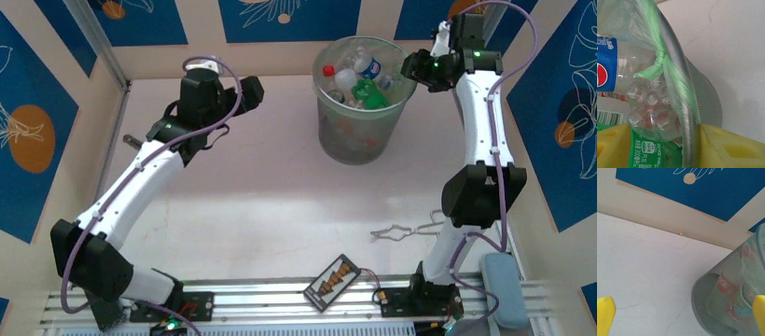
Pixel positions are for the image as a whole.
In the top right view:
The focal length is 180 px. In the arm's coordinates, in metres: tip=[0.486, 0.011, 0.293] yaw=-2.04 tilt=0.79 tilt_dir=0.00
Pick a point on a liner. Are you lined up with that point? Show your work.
Liner: pixel (631, 11)
Spot straight below the gripper: (722, 116)
Offset right in the image ~ -0.029 m
Offset up in the image ~ 0.081 m
Image right, in the arm's axes = (cos(yaw), sin(yaw)) = (cos(-2.04), sin(-2.04)) = (-0.452, -0.892)
Image up, in the arm's axes = (-sin(yaw), cos(yaw)) = (0.892, -0.452)
Move = offset right * image right + offset up * image up = -0.029 * (-0.452, -0.892) + 0.081 * (0.892, -0.452) = (0.085, -0.011) m
New position = tip + move = (0.486, 0.011) + (0.085, -0.011) = (0.571, 0.000) m
Length of the move = sqrt(0.085**2 + (-0.011)**2) = 0.086 m
Lined up (within 0.02 m)? 0.086 >= 0.02, so no
